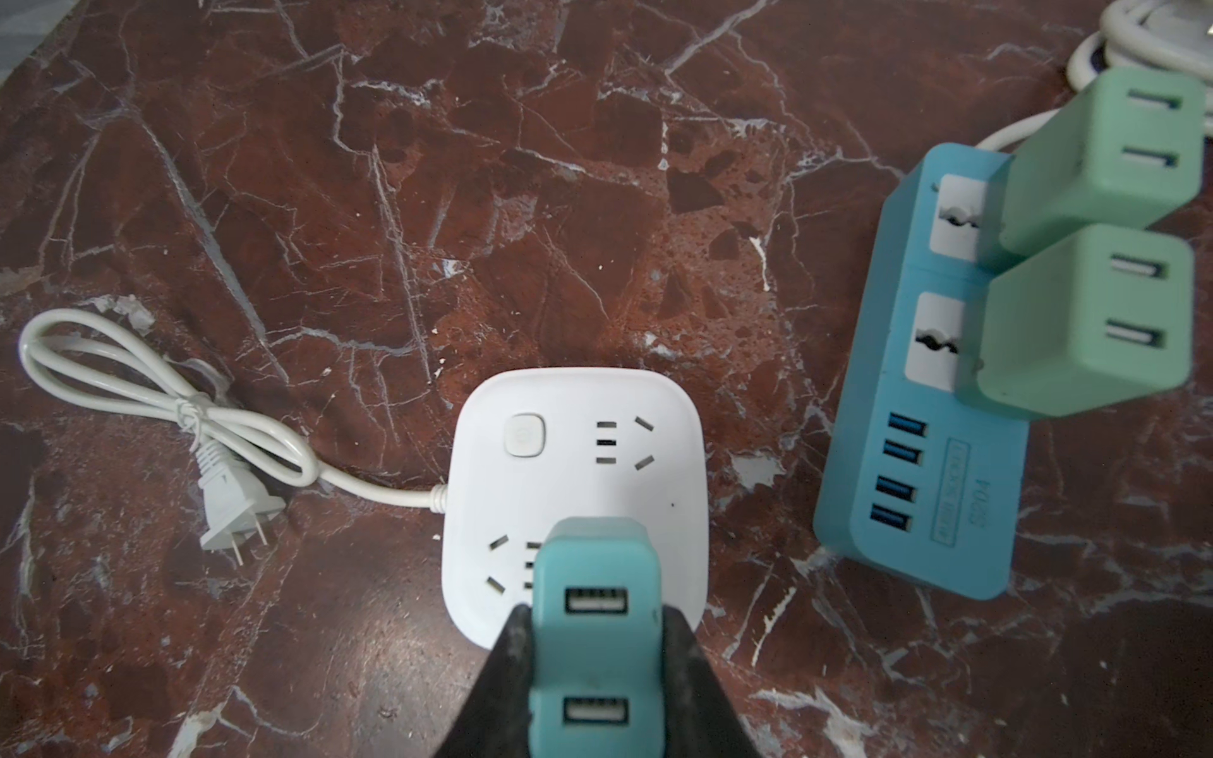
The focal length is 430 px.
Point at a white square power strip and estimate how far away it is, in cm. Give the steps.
Position in the image: (570, 440)
Endpoints: (446, 511), (706, 499)
Span in the image = √((706 - 446)² + (511 - 499)²) = 260 px
Actual span ≈ 9.8 cm
Depth = focal length × actual span / span in the image = 430 × 9.8 / 260 = 16.2 cm
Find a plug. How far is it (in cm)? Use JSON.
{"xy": [1076, 340], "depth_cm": 10.9}
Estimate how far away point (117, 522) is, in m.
0.211
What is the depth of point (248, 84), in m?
0.271
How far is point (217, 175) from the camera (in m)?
0.256
